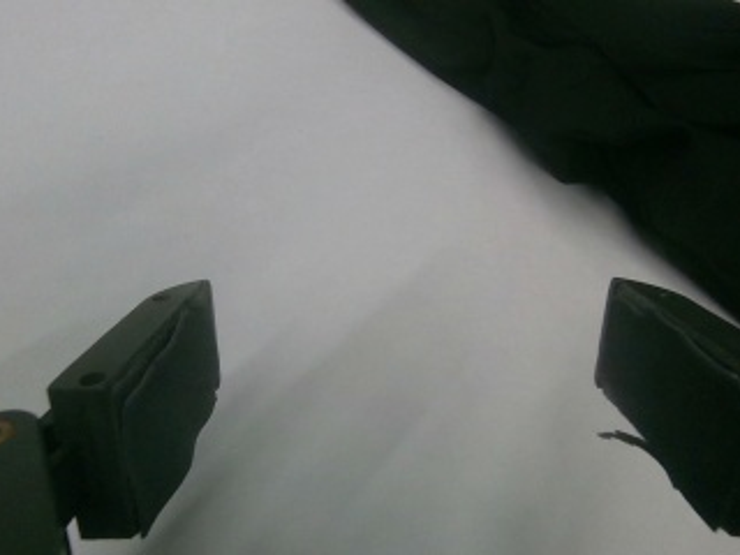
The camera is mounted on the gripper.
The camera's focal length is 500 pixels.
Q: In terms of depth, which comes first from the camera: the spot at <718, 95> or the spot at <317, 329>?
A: The spot at <317, 329>.
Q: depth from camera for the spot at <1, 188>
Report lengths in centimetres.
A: 13.4 centimetres.
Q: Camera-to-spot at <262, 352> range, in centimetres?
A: 12.9 centimetres.
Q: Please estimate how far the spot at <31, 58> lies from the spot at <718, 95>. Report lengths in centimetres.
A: 29.9 centimetres.
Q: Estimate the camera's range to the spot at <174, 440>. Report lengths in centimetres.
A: 7.6 centimetres.
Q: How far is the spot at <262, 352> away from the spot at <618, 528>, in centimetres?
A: 10.3 centimetres.
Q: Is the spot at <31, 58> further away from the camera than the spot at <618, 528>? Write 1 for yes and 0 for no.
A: 1
